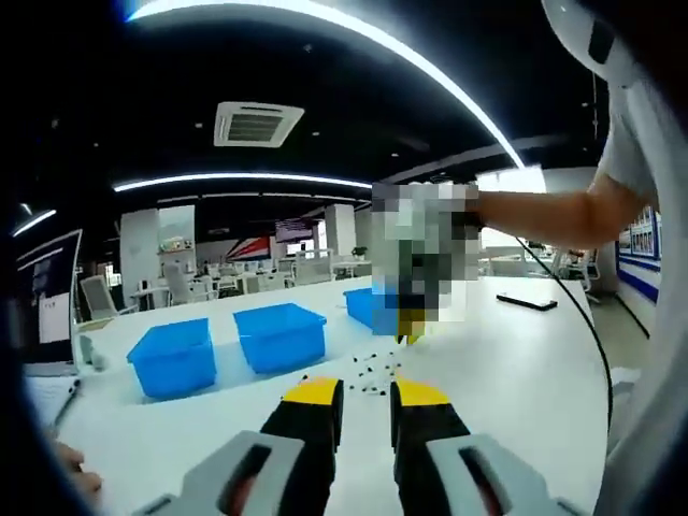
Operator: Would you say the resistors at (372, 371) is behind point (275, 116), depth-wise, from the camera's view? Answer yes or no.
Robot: no
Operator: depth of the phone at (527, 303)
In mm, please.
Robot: about 424 millimeters
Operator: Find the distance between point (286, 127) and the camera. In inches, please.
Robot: about 83.1 inches
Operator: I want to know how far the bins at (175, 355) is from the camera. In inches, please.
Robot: about 7.3 inches
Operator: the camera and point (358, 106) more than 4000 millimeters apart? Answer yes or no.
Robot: no
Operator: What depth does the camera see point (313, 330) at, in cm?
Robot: about 29.6 centimeters
